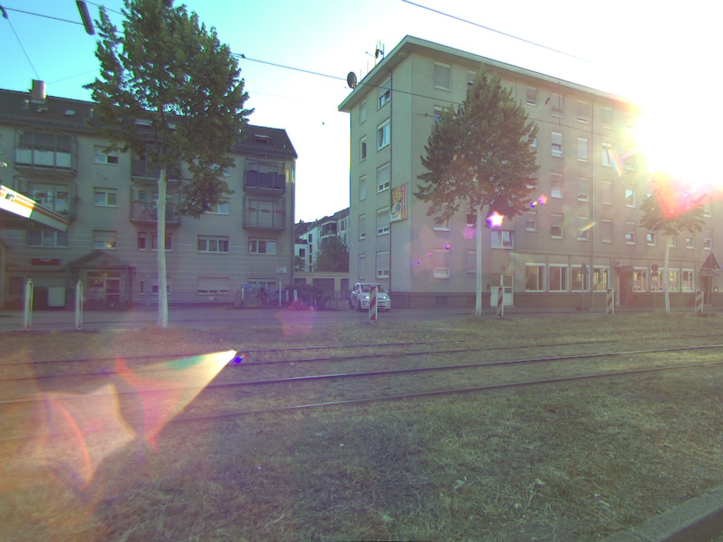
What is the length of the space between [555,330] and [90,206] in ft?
106

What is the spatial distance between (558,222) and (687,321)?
15070 millimetres

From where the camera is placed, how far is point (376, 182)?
29.6 m

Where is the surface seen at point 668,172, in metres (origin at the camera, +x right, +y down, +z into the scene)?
(13.19, -4.07, 18.45)

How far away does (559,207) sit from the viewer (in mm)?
29976

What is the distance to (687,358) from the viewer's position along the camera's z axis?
8256mm

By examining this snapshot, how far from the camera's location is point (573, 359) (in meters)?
8.13

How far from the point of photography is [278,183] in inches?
1421

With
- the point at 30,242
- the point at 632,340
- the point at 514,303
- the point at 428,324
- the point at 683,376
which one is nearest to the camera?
the point at 683,376

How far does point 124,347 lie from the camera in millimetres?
9190

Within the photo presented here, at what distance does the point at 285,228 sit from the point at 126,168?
1210 centimetres

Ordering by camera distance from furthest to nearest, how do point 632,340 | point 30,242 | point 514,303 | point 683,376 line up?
point 30,242 > point 514,303 > point 632,340 > point 683,376

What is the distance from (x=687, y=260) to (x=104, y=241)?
4580 cm

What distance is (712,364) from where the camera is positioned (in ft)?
25.2

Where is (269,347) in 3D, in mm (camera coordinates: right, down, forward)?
(-1898, 1532, 9401)

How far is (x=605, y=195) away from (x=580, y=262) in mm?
7927

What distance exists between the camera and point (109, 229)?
109 feet

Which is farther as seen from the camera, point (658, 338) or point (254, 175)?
point (254, 175)

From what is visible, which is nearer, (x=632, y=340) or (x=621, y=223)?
(x=632, y=340)

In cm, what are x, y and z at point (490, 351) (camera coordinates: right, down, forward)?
(265, 159, 901)

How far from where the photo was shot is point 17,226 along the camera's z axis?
102 ft

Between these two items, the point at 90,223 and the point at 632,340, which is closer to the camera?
the point at 632,340

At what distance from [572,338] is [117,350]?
10.4 metres
